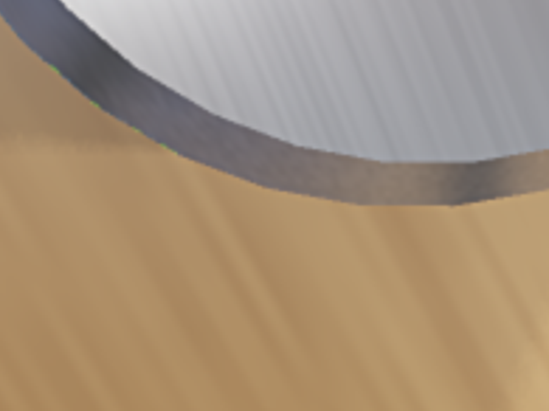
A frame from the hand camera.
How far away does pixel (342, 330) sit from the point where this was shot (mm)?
153 mm.
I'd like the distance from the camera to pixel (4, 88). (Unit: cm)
14 cm.
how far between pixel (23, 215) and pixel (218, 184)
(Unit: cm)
2 cm.
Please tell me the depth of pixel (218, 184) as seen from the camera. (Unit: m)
0.15 m.
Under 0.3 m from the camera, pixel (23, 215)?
Yep.
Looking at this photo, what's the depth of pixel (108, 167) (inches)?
6 in.
